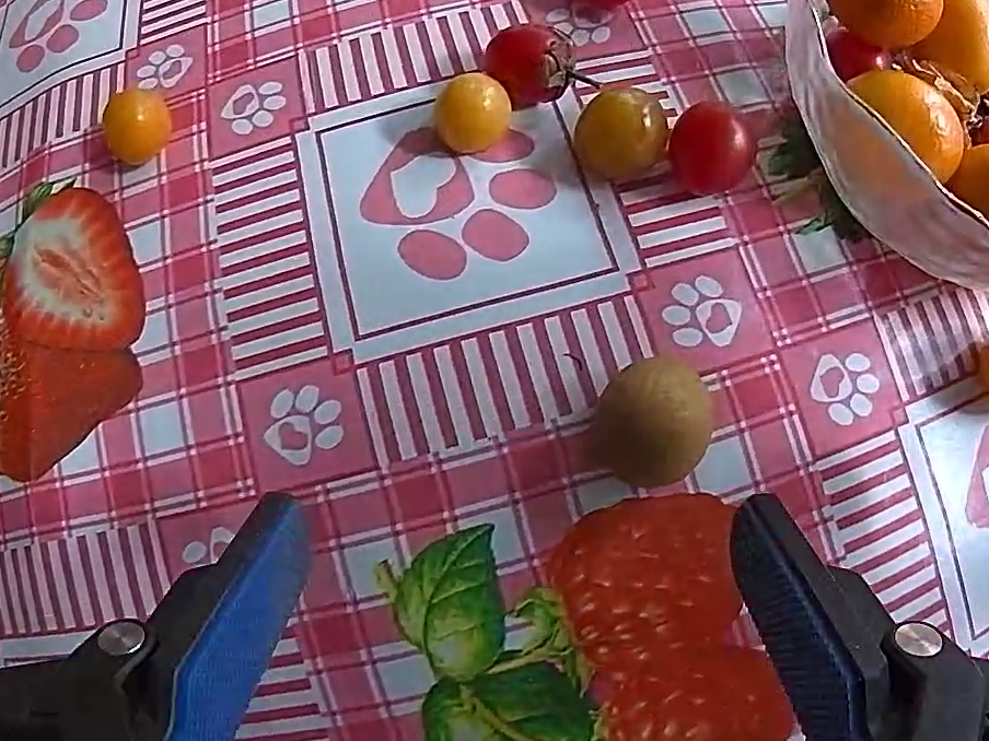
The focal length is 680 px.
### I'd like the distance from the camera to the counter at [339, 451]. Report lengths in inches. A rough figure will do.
6 inches

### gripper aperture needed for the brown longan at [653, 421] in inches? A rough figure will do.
1 inch

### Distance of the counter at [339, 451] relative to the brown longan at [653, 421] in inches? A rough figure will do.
3 inches

